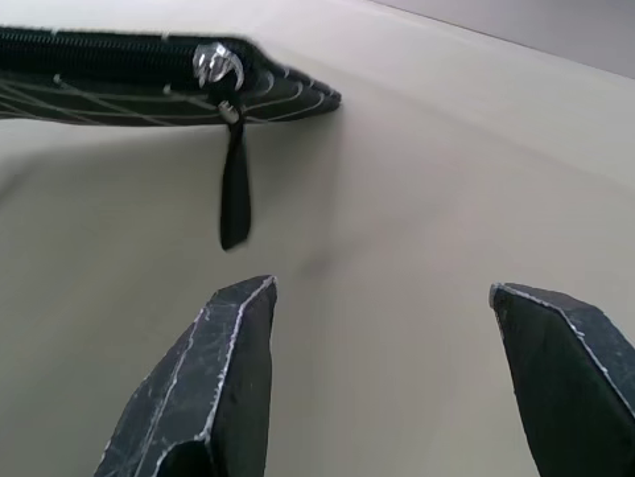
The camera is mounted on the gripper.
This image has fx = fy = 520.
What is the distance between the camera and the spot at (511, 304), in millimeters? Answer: 89 millimeters
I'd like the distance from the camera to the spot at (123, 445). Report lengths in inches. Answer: 2.3 inches
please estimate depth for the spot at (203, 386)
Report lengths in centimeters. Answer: 6.3 centimeters
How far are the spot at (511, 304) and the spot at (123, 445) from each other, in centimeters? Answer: 6.4 centimeters
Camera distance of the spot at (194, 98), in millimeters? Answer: 164 millimeters
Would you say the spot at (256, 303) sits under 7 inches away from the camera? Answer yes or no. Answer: yes
